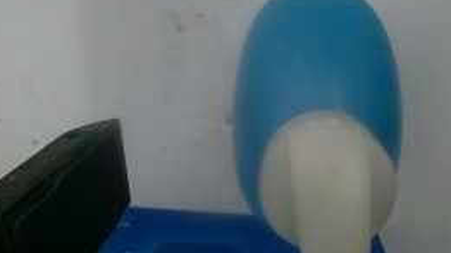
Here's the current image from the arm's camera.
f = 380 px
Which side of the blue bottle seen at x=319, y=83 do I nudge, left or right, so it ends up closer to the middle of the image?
Right

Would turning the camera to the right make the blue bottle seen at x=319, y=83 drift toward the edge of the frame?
No

